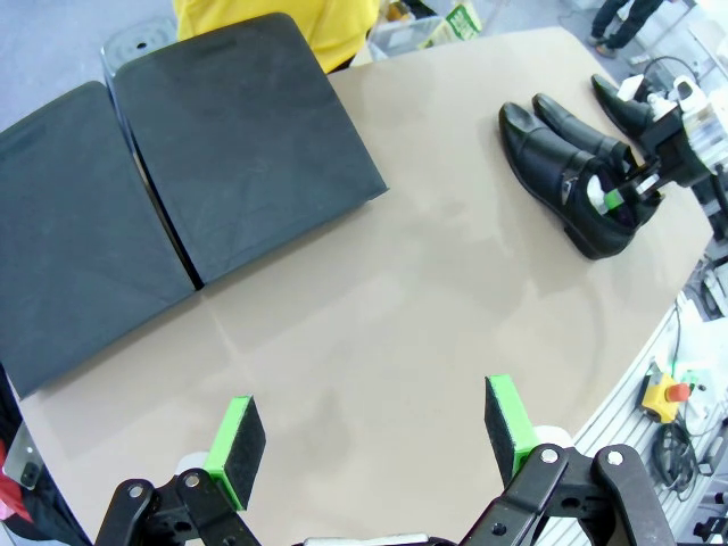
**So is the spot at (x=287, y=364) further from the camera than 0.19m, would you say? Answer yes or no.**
yes

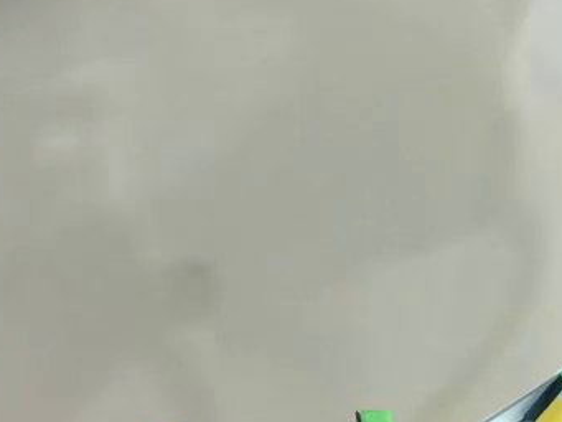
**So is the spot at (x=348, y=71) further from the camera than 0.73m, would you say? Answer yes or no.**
no

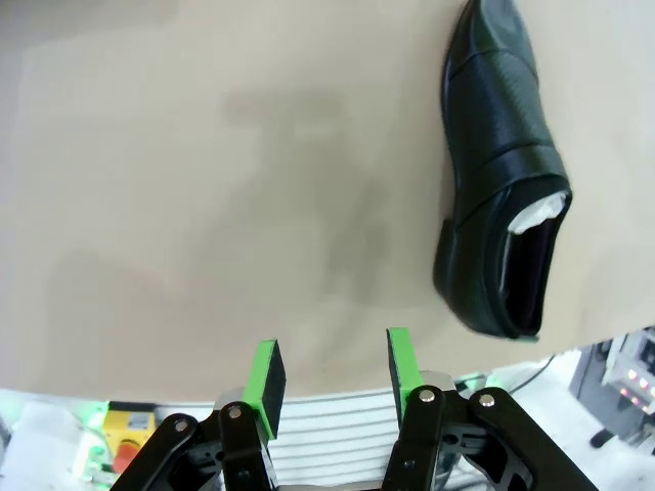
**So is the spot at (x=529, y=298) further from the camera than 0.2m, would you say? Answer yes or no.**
yes

